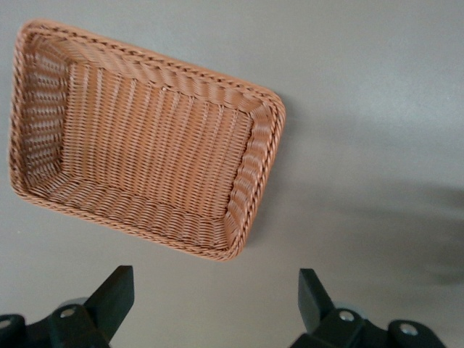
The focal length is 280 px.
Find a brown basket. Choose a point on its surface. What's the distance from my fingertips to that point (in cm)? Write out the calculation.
Where the fingertips would meet: pixel (216, 283), depth ≈ 16.4 cm
Brown basket: pixel (142, 143), depth ≈ 42.5 cm
Forward = object depth − fingertip depth = 42.5 − 16.4 = 26.1 cm
Right of the fingertips ≈ -12.9 cm
Down from the fingertips ≈ -11.4 cm
Distance = √(forward² + right² + down²) = √(26.1² + (-12.9)² + (-11.4)²) = 31.3 cm
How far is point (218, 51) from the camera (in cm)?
38.8
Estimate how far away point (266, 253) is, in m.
0.466
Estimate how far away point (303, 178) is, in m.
0.429
